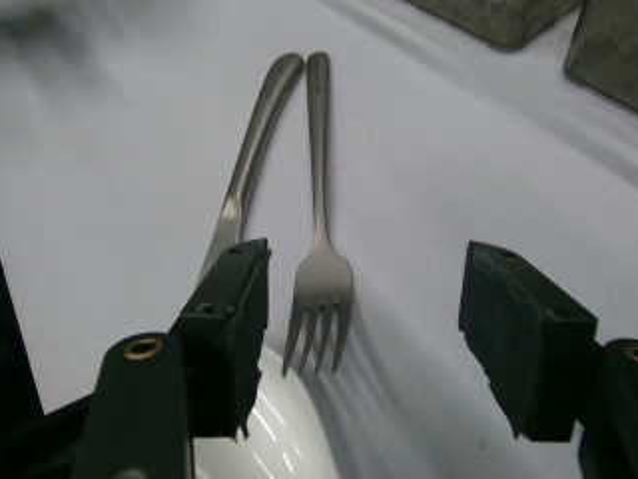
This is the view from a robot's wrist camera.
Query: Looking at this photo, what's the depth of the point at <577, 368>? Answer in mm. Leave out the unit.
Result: 69
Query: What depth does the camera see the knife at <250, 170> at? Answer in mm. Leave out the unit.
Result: 210
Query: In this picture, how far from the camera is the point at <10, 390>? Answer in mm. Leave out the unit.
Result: 254
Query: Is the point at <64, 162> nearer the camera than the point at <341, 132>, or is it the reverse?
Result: point at <341, 132>
